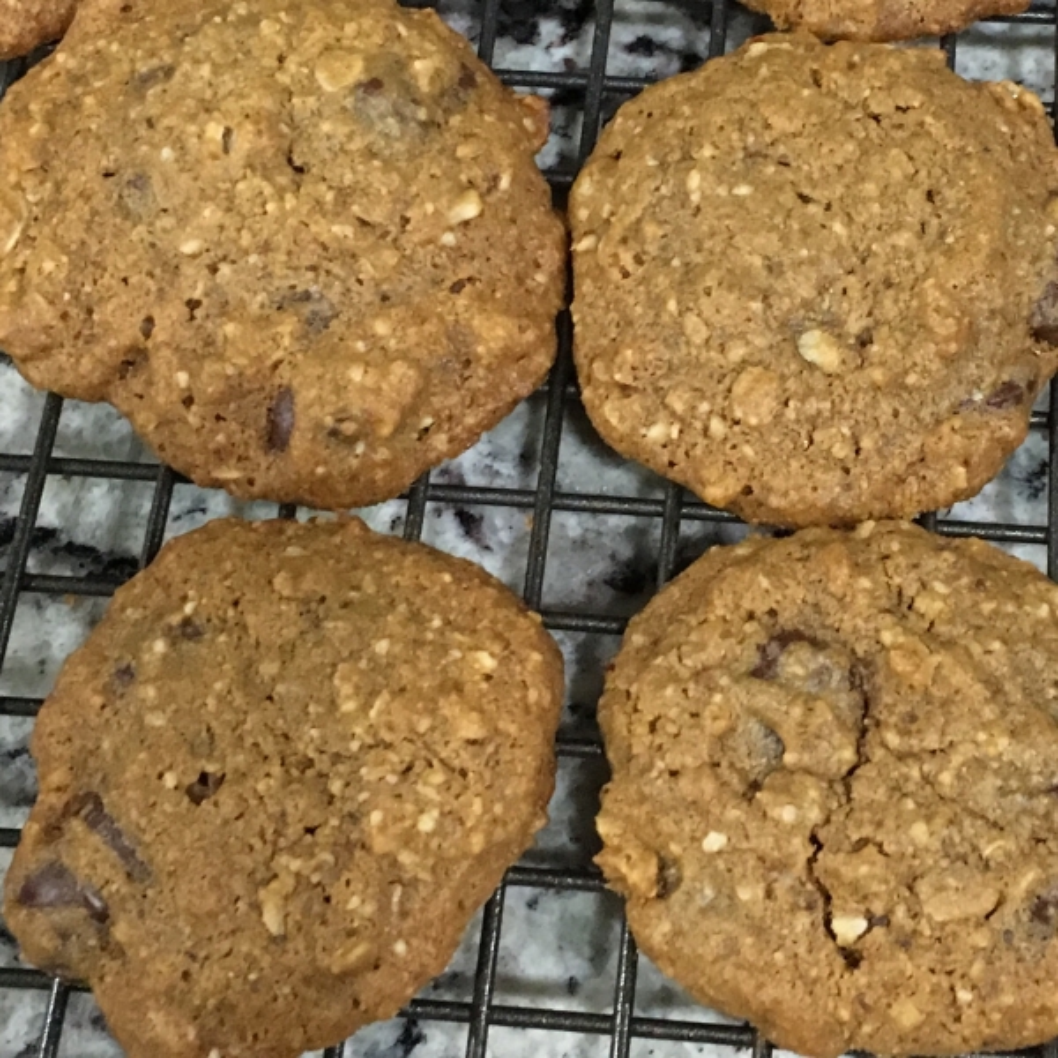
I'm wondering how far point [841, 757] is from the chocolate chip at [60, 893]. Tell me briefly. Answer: Somewhere around 10.7 centimeters.
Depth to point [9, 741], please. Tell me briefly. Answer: Point [9, 741] sits about 28.7 centimeters away.
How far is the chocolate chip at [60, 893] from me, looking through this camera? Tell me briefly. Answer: I'd say 24.7 centimeters.
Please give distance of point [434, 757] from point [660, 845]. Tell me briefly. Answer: Somewhere around 3.3 centimeters.
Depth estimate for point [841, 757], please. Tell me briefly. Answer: It's about 24.6 centimeters away.
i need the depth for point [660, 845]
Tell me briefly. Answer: Close to 24.9 centimeters.
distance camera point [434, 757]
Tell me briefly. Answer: It's 24.9 centimeters away.
